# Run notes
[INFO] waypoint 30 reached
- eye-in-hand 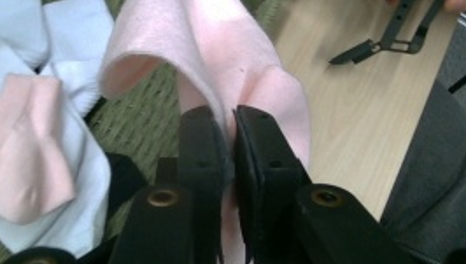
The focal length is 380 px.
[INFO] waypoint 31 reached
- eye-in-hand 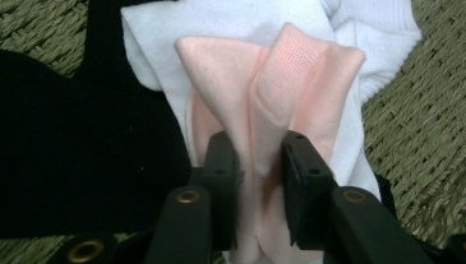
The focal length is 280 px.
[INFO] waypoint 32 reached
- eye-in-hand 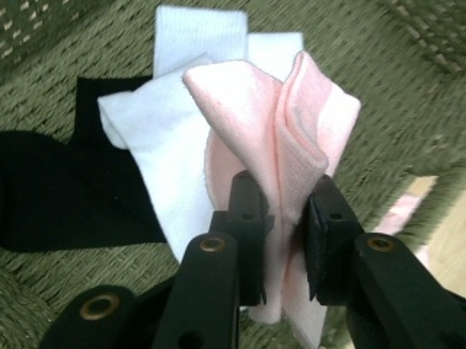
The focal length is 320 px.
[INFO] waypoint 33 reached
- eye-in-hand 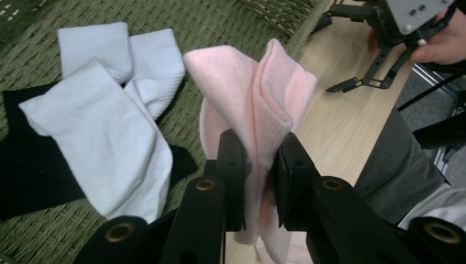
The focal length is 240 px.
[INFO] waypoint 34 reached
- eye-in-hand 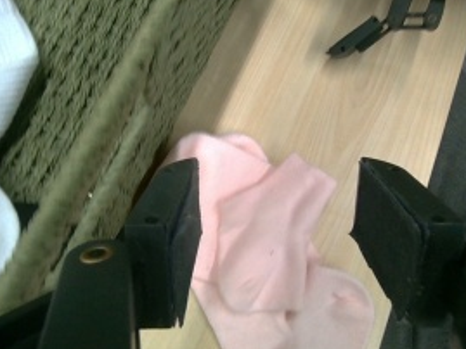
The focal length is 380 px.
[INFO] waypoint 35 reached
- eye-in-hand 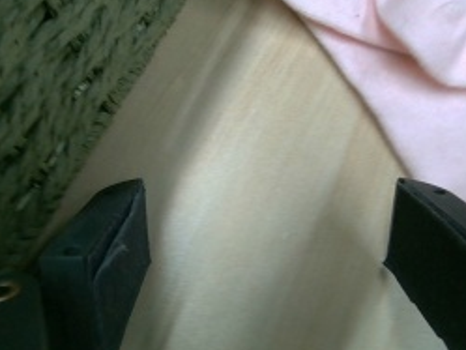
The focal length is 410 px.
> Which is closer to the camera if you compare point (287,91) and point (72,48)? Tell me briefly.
Point (72,48), by the look of it.
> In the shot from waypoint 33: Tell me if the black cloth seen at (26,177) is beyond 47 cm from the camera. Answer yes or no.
no
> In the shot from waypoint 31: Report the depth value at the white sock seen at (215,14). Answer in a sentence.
Its depth is about 12.1 cm.
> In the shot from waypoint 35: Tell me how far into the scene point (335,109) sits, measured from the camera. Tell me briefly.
12.5 cm.
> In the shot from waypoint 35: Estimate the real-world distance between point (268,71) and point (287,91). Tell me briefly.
About 0.9 cm.
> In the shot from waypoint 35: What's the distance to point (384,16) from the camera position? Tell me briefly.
About 12.4 cm.
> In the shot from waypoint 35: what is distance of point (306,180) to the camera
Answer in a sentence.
It's 11.5 cm away.
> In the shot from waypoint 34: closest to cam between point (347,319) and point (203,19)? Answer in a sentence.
The nearer one is point (203,19).
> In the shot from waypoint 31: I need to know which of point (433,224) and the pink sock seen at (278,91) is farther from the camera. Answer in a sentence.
Point (433,224) is further away.
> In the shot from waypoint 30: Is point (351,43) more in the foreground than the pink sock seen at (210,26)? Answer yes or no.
no
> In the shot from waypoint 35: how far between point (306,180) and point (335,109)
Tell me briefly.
Around 2.6 cm, point to point.
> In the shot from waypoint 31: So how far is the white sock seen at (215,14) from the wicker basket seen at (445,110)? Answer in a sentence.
My estimate is 15.6 cm.
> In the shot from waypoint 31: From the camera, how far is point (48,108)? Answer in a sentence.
It's roughly 11.4 cm from the lens.
